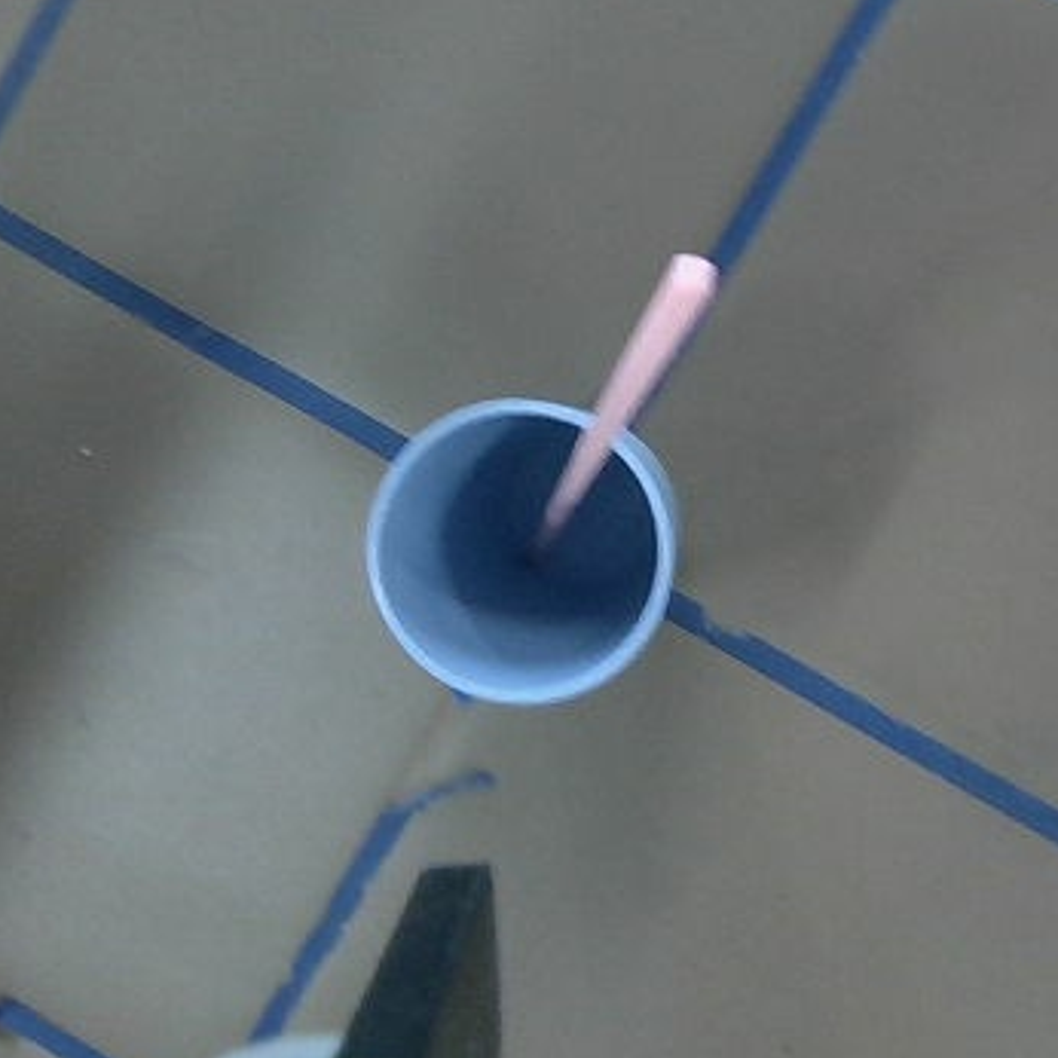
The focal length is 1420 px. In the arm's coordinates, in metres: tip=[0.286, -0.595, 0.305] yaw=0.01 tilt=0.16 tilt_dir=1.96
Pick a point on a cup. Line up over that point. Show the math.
Cup: at (515, 628)
Going straight down, the gripper lands at: (824, 608)
Error right in the picture: about -0.093 m
Error up in the picture: about 0.000 m
Picture right, in the arm's axes = (cos(yaw), sin(yaw)) = (cos(0.01), sin(0.01)) = (1.000, 0.010)
Picture up, in the arm's axes = (-sin(yaw), cos(yaw)) = (-0.010, 1.000)
Move = error right * picture right + error up * picture up = -0.093 * (1.000, 0.010) + 0.000 * (-0.010, 1.000) = (-0.093, -0.001) m
New position = tip + move = (0.286, -0.595) + (-0.093, -0.001) = (0.193, -0.596) m
Distance to move = sqrt((-0.093)^2 + (-0.001)^2) = 0.093 m
Lined up to begin with (within 0.02 m)? 0.093 >= 0.02, so no
